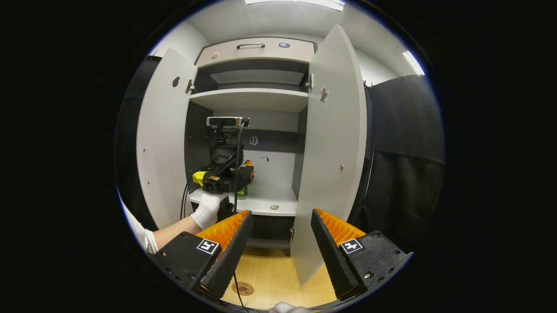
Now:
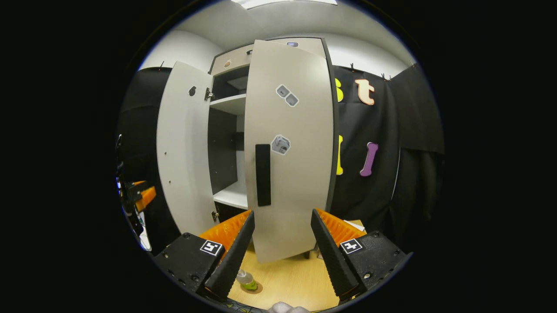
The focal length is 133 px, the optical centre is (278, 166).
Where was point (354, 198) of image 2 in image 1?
hidden
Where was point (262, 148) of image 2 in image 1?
moved
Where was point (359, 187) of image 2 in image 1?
hidden
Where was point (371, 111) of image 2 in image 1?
hidden
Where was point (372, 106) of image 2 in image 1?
hidden
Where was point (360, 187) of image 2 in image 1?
hidden
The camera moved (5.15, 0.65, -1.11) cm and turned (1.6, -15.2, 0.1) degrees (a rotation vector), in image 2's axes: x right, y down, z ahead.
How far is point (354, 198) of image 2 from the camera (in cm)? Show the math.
In image 1: hidden, so can't triangulate
Depth by eye: about 86.7 cm
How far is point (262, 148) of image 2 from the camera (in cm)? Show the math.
In image 1: it moved, so can't triangulate
Depth by eye: about 25.7 cm
